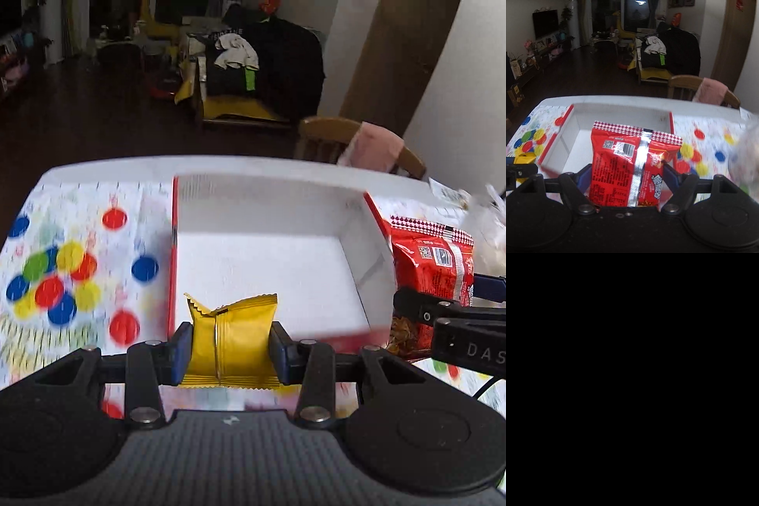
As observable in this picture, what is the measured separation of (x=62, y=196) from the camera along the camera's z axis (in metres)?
0.423

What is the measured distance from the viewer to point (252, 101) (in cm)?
180.9

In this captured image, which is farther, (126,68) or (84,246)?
(126,68)

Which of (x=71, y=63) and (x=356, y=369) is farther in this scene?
(x=71, y=63)

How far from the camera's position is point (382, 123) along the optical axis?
229.7cm

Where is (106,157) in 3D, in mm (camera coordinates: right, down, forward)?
(-906, -610, 1600)

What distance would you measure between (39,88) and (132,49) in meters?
1.170

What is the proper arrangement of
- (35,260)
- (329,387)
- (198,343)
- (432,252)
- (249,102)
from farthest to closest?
(249,102)
(35,260)
(432,252)
(198,343)
(329,387)

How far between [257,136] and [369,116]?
106.9cm

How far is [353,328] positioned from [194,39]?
101.18 inches

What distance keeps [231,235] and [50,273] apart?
27.7 centimetres

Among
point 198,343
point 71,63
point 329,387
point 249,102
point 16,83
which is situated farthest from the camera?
point 71,63

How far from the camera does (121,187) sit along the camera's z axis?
0.463 meters

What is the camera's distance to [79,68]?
2.655 metres

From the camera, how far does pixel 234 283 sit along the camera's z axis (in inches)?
15.46

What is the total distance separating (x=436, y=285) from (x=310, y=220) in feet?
0.958

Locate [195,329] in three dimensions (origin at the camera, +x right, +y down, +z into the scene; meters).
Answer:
(-0.029, 0.040, 0.145)

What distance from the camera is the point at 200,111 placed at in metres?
1.805

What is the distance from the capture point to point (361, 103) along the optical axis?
208.2 centimetres

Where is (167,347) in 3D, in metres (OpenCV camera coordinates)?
(-0.033, 0.037, 0.106)

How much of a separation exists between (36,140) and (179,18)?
3.177 metres

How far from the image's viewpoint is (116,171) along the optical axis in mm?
487

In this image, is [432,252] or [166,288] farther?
[166,288]
